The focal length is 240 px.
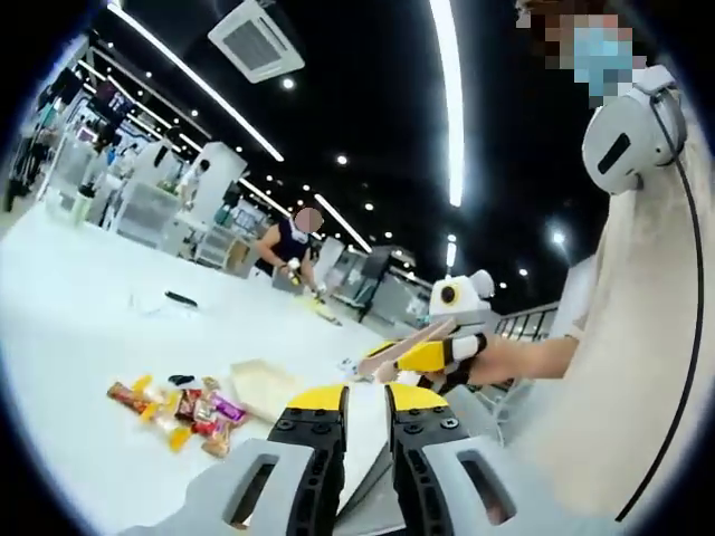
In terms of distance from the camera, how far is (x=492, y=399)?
7.076 feet

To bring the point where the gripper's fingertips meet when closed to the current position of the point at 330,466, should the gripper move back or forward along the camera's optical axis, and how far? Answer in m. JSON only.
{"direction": "back", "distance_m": 0.073}

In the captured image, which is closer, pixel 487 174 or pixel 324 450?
pixel 324 450

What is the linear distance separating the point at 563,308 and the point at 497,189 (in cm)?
179.1

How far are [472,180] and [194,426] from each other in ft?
10.78

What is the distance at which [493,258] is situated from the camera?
4.15 m

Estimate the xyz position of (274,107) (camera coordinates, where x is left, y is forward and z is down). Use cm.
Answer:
(135.3, 282.5, -256.4)

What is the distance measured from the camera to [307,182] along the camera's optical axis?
16.279ft

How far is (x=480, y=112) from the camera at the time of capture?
166.7cm

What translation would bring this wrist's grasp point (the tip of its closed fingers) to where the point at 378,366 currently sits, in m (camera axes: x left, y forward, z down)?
(-0.018, 0.095, 0.040)

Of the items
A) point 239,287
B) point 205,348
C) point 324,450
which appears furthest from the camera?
point 239,287

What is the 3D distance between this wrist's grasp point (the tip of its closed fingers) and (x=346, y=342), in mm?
1193

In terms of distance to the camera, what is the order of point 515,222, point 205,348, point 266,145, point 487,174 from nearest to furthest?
point 205,348
point 487,174
point 515,222
point 266,145

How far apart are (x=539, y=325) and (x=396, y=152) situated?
4.39 meters

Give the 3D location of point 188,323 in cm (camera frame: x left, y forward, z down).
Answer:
(46.0, 49.7, 13.1)

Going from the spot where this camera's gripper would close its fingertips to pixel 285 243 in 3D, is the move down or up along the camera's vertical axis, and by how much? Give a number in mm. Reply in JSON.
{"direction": "up", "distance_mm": 282}

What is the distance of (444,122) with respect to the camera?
211.7cm

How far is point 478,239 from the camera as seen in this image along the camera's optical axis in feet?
12.62

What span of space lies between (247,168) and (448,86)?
225.27 inches

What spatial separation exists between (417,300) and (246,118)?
5383 millimetres

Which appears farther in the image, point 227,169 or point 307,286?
point 227,169

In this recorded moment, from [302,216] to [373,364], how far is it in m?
1.80

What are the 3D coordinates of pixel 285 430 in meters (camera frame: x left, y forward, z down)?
(0.026, 0.066, 0.054)

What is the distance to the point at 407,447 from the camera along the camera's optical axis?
0.06m

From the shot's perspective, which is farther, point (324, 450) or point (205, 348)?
point (205, 348)

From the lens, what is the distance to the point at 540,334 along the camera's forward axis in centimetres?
371.0

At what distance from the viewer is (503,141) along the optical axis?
184.7cm
